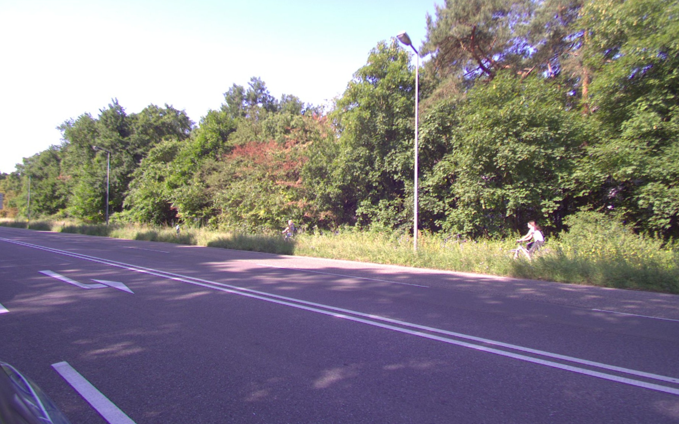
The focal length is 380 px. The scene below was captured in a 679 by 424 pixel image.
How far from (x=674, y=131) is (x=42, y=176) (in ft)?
311

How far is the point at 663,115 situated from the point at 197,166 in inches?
1181

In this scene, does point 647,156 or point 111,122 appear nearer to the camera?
point 647,156

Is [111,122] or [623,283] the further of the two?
[111,122]

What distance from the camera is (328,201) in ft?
74.1

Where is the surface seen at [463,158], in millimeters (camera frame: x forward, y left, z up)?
(17141, -5564, 2342)

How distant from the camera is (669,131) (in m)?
14.1

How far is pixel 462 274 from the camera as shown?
10647 millimetres

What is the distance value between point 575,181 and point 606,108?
3414 mm

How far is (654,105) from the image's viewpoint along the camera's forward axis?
49.7 feet

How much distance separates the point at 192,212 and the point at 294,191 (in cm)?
1237

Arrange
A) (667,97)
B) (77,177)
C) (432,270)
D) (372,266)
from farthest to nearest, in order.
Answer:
(77,177)
(667,97)
(372,266)
(432,270)

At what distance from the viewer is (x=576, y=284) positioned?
9108 millimetres

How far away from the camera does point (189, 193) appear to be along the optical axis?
2884 cm

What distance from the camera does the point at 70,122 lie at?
56181mm

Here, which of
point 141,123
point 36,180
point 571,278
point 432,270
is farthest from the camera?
point 36,180

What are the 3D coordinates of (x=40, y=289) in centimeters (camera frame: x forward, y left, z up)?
(761, 601, -151)

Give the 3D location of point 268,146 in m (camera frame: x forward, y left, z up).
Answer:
(26.25, 4.92, 4.44)

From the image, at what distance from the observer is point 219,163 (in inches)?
1187

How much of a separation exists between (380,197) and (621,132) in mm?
11527

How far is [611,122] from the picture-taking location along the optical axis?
54.9 ft

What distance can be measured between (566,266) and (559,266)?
147 millimetres

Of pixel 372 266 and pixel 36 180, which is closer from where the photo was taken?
pixel 372 266
